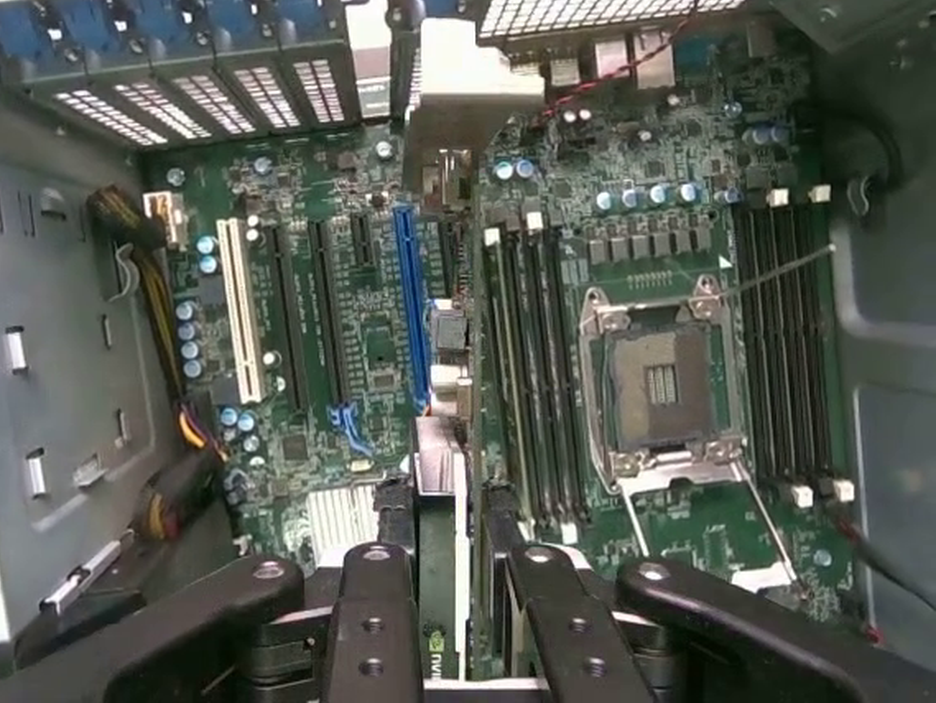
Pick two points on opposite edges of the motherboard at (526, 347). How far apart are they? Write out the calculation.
Physical size ≈ 31.8 cm
Edge pixels: (184, 376), (832, 323)
Size in pixels = √((832 − 184)² + (376 − 323)²) = 650 px
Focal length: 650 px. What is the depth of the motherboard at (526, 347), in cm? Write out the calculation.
Depth = focal length × physical size ÷ size in pixels = 650 × 31.8 ÷ 650 = 31.8 cm
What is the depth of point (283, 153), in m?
0.309
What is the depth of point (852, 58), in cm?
28.4
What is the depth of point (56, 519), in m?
0.203
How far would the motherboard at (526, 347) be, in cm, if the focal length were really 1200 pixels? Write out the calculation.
Depth = focal length × physical size ÷ size in pixels = 1200 × 31.8 ÷ 650 = 58.7 cm
